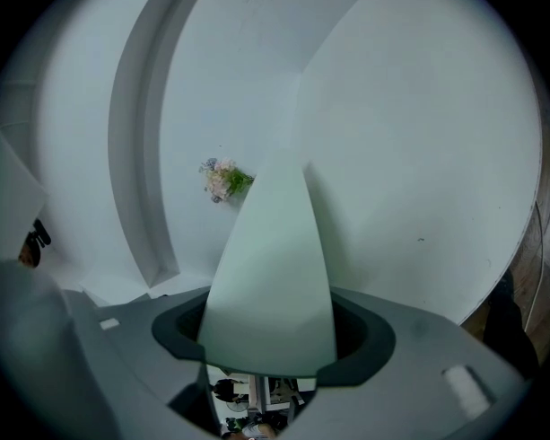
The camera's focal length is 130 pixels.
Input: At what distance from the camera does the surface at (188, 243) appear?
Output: 67.0 centimetres
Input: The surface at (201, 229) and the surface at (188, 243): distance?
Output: 13.5 centimetres
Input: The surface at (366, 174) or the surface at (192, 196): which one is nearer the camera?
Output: the surface at (366, 174)
